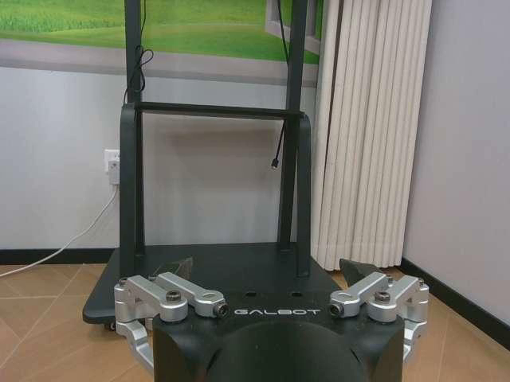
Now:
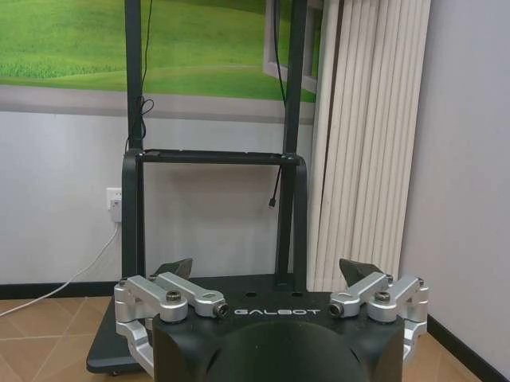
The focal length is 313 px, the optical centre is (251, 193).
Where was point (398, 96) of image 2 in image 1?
[403, 54]
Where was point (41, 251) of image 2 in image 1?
[37, 215]
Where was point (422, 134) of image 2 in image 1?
[429, 95]
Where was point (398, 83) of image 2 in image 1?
[403, 40]
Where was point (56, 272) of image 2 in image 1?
[52, 237]
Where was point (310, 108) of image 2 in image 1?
[313, 70]
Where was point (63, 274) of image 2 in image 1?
[58, 240]
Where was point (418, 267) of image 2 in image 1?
[425, 231]
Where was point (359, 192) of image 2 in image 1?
[364, 154]
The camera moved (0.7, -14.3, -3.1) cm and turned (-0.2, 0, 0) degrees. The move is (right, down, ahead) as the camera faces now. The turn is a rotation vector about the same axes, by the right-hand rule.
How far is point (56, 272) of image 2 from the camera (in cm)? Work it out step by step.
In image 1: (52, 237)
Lens distortion: small
With the camera's turn undone = (52, 237) rotated by (0.2, 0, 0) degrees = (52, 236)
Parallax in y = 236 - 272 = -36 px
Pixels from centre = 236 - 193 = 43 px
Depth = (focal length · move down - pixels from centre · move ahead) / parallax = (313 · (-14.3) - 43 · (-3.1)) / (-36) = (-4475.9 - (-133.3)) / (-36) = -4342.6 / (-36) = 120.6 cm
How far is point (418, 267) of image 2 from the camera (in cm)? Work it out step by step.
In image 1: (425, 231)
Lens distortion: small
With the camera's turn undone = (425, 231) rotated by (0.2, 0, 0) degrees = (425, 230)
Parallax in y = 230 - 267 = -37 px
Pixels from centre = 230 - 193 = 37 px
Depth = (focal length · move down - pixels from centre · move ahead) / parallax = (313 · (-14.3) - 37 · (-3.1)) / (-37) = (-4475.9 - (-114.7)) / (-37) = -4361.2 / (-37) = 117.9 cm
